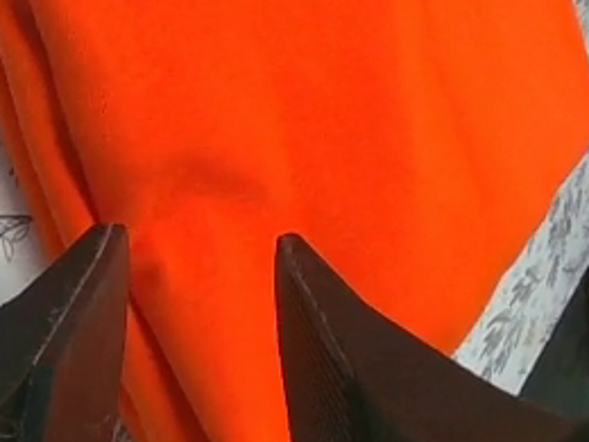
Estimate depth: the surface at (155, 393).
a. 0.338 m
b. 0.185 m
b
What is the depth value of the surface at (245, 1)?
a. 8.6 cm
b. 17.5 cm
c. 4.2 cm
b
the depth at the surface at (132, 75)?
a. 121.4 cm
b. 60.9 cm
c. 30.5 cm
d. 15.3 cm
d
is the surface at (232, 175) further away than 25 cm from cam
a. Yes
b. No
b
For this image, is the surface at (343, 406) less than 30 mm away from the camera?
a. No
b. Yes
a
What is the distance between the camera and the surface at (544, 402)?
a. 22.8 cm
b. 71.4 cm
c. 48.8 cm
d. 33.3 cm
c
